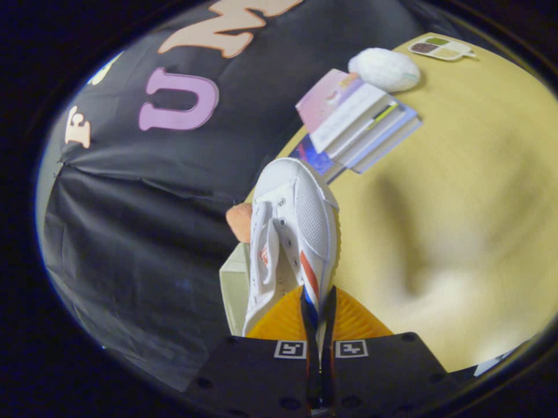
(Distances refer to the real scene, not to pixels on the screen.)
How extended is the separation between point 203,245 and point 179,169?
42.0 cm

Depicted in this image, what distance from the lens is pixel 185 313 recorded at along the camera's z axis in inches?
24.04

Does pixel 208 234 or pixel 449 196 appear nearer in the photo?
pixel 449 196

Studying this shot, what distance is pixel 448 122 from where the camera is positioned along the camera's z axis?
183mm

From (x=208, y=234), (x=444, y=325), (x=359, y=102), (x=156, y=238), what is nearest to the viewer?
(x=444, y=325)

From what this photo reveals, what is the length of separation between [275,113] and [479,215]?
689mm

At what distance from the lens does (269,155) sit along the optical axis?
81.2 cm

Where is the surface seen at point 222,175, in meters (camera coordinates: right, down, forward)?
(-0.278, -0.185, 0.881)

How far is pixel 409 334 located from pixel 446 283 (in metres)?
0.214

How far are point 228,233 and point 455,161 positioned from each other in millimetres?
929

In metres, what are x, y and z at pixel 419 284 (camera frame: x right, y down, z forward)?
(0.201, 0.129, 0.203)

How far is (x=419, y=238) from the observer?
0.717 ft

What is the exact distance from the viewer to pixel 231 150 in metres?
0.774

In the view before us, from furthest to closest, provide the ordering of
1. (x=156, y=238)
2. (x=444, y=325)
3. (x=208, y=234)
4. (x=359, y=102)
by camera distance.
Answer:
(x=208, y=234)
(x=156, y=238)
(x=359, y=102)
(x=444, y=325)

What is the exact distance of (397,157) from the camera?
27.0cm

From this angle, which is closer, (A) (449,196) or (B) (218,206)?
(A) (449,196)

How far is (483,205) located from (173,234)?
1.007m

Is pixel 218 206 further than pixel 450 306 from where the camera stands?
Yes

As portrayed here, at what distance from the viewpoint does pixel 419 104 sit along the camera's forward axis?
231mm

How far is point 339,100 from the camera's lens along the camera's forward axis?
297mm

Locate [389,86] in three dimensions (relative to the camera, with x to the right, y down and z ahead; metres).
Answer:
(0.193, -0.283, 0.248)

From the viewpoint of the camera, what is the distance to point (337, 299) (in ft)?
0.355

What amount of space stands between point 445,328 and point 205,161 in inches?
38.71
